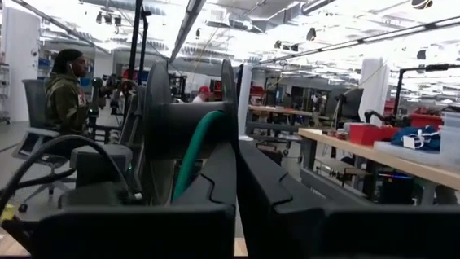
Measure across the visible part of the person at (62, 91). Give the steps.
Actual size ≈ 29.7 cm
Edges: (46, 91), (82, 91)
Size in the image = 82 - 46 = 36 px
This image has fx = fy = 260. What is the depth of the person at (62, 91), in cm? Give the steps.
Distance = focal length × actual size / size in the image = 260 × 29.7 / 36 = 214.5 cm
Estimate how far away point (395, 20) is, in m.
4.065
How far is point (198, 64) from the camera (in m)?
5.347
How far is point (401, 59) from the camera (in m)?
4.086
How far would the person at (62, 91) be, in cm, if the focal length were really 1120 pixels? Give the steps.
Distance = focal length × actual size / size in the image = 1120 × 29.7 / 36 = 924.0 cm
